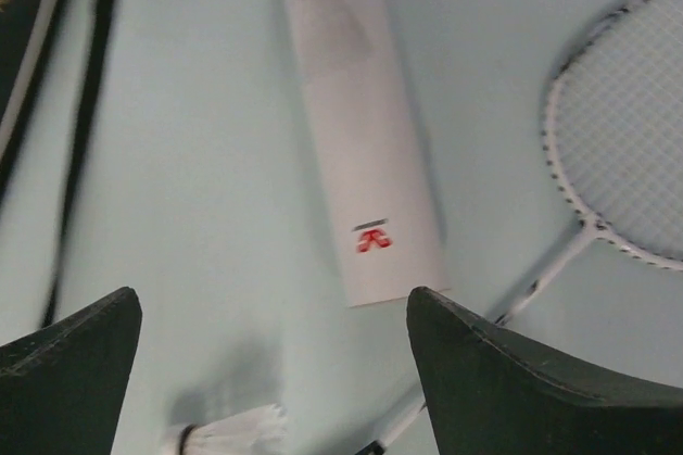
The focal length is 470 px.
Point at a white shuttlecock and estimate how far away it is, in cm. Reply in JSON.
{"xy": [229, 450], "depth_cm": 28.3}
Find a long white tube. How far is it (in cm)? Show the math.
Pixel: (354, 88)
Opposite edges: (315, 146), (413, 124)
Span in pixels = sqrt((413 - 315)**2 + (146 - 124)**2) = 100 px
Real span ~ 6.2 cm
Distance = focal length * real span / span in pixels = 470 * 6.2 / 100 = 29.1 cm
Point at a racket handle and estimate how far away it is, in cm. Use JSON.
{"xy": [586, 236], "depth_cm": 32.2}
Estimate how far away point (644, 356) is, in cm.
31.3
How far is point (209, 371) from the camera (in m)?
0.328
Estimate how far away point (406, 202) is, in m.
0.275
